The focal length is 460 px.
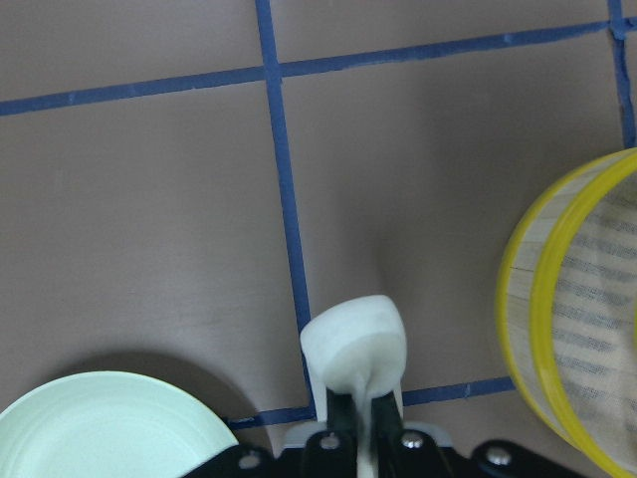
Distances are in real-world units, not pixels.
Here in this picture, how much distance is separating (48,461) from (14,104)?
25.0 centimetres

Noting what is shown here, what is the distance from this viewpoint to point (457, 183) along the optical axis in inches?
12.74

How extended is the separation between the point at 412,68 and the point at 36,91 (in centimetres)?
26.3

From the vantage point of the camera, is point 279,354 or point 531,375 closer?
point 531,375

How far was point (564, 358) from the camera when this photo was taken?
299 millimetres

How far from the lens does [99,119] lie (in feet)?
1.05

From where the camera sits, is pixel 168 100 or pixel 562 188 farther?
pixel 168 100

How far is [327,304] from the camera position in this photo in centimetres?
32.3

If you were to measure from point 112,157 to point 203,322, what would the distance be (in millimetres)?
131

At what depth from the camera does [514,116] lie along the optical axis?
324 millimetres

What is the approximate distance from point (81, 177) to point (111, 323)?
4.08 inches

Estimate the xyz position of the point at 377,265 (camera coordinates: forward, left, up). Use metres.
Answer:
(0.324, -0.040, -0.017)

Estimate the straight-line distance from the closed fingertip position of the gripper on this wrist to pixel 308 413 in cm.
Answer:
17.6

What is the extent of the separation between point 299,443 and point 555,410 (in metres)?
0.20

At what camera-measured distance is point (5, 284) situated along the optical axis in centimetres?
32.2

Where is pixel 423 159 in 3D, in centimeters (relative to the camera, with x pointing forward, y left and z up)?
(32.3, -7.2, 5.7)

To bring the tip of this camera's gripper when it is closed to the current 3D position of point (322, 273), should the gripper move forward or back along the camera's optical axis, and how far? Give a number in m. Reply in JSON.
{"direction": "forward", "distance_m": 0.163}

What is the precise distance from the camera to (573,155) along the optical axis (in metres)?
0.32

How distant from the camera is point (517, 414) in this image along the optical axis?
0.33 meters

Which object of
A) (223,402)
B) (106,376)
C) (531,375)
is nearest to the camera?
(531,375)

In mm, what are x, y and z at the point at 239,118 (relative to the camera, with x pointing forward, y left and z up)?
(322, 57, 86)

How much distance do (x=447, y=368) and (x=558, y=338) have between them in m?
0.07

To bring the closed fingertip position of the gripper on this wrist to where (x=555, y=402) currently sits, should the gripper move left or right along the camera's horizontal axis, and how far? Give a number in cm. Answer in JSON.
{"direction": "right", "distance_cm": 12.1}

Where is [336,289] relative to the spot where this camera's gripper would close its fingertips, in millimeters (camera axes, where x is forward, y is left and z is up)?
(163, 1, 23)

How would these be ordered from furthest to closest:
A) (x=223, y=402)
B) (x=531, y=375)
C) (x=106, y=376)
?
(x=223, y=402), (x=106, y=376), (x=531, y=375)

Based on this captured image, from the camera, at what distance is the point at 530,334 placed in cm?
27.4
